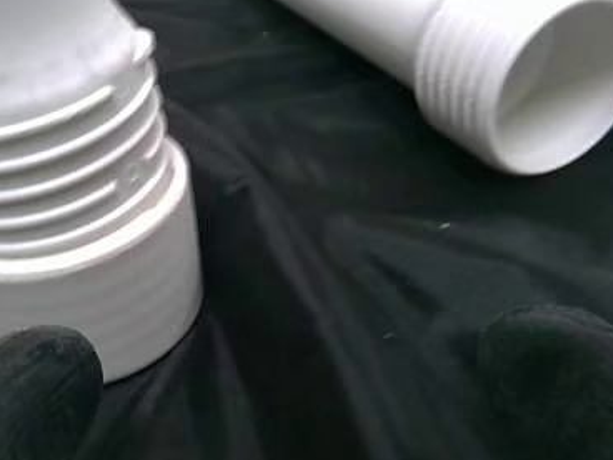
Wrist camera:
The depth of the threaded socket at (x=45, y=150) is 11.1 cm.
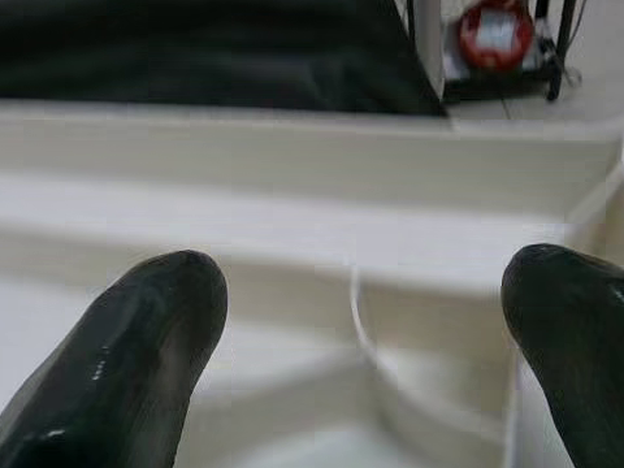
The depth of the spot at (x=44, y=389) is 5.8 cm.
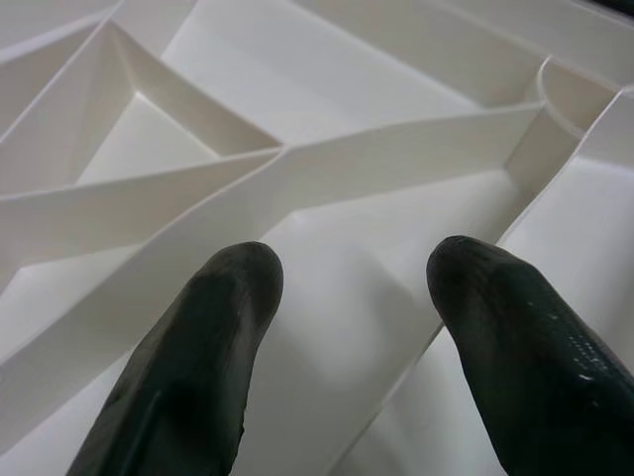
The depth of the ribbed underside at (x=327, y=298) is 13.1 cm.
